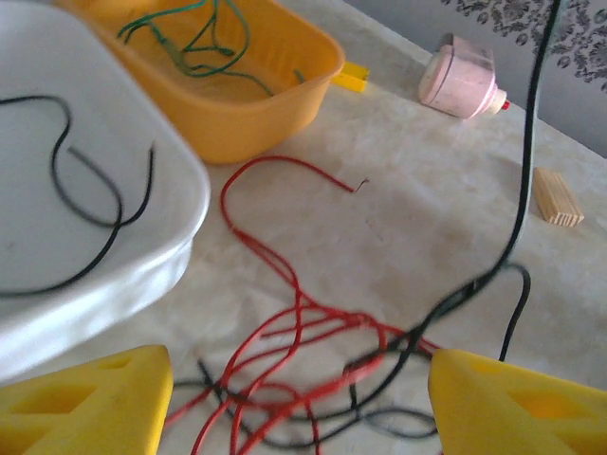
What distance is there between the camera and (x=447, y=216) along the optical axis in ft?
1.034

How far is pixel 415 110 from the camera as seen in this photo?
406mm

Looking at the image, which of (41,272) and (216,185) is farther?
(216,185)

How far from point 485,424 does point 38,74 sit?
1.174 feet

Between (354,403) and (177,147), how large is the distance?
0.567 feet

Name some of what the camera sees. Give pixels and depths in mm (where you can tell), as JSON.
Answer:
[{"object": "white tray", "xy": [180, 246], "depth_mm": 172}, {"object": "orange tray", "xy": [266, 118], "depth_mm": 262}, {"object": "green cable", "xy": [229, 51]}]

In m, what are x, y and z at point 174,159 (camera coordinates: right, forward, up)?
(-0.070, 0.213, 0.041)

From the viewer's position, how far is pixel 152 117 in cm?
21.8

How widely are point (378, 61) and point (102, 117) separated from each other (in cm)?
32.8

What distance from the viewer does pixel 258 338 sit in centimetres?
21.8

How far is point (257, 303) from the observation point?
0.759 ft

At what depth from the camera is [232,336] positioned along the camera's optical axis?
21.6 cm

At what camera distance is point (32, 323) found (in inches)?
5.47

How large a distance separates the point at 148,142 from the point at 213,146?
0.049 meters

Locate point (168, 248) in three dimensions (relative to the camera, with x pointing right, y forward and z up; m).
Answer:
(-0.058, 0.167, -0.008)

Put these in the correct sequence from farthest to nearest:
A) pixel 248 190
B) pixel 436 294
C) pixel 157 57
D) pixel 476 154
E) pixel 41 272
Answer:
pixel 476 154 → pixel 157 57 → pixel 248 190 → pixel 436 294 → pixel 41 272

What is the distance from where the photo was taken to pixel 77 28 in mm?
255

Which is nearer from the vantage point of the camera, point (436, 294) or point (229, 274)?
point (229, 274)
